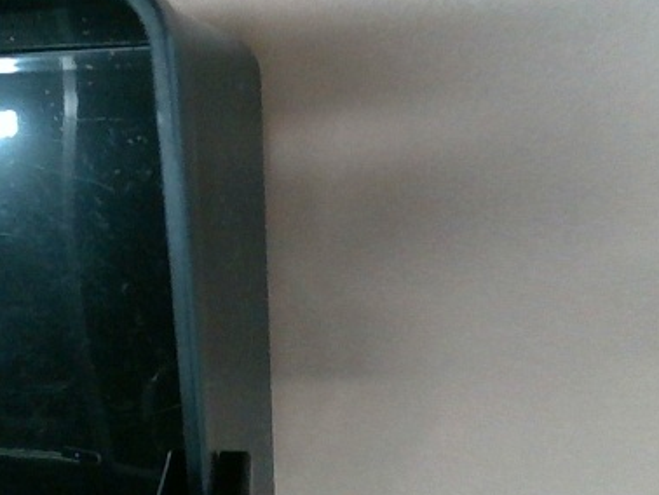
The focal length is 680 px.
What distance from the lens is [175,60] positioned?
0.11 meters

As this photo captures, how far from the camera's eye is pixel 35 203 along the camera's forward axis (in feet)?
0.76

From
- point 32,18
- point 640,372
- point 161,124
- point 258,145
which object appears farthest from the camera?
point 640,372

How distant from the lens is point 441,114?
0.22 meters

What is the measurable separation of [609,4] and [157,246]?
16.0 centimetres

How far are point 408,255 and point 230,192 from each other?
0.10 metres

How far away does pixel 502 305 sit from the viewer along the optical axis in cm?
24.1

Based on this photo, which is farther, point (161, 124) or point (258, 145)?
point (258, 145)

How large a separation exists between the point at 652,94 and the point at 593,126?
0.059ft

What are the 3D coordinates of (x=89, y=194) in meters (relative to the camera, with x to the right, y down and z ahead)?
(-0.084, -0.019, 0.228)

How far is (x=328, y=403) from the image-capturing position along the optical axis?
0.26 metres

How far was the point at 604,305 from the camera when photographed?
0.781 feet

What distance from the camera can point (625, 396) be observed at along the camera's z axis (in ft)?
0.82

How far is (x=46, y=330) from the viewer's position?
25.4 cm

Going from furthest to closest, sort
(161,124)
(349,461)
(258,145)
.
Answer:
(349,461)
(258,145)
(161,124)

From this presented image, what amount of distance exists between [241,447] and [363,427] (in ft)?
0.35

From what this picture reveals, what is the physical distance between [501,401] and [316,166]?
111mm

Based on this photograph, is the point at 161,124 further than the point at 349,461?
No

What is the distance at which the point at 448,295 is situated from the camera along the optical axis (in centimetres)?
24.2

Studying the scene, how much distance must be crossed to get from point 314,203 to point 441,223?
4.3 cm

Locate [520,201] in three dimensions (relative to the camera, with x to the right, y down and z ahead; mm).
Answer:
(61, -15, 227)

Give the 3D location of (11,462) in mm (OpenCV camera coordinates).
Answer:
(-139, 94, 280)

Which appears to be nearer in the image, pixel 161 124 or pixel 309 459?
pixel 161 124
